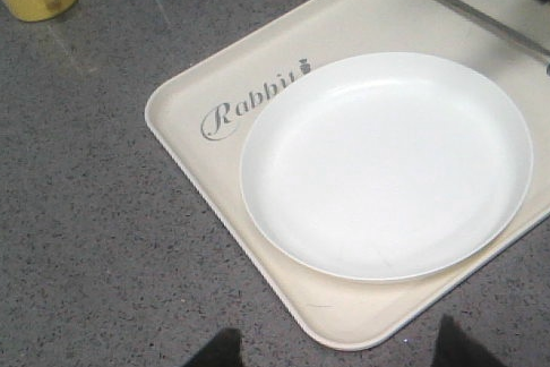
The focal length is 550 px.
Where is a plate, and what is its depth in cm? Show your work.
Pixel: (387, 163)
Edge pixels: (241, 167), (532, 167)
Apparent size = 532 - 241 = 291 px
Real size ≈ 18.1 cm
Distance from the camera = focal length × real size / apparent size = 550 × 18.1 / 291 = 34.2 cm
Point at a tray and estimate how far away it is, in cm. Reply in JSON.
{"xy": [202, 112], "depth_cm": 41.6}
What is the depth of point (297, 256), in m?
0.324
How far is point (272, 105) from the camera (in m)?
0.382
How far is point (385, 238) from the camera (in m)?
0.335
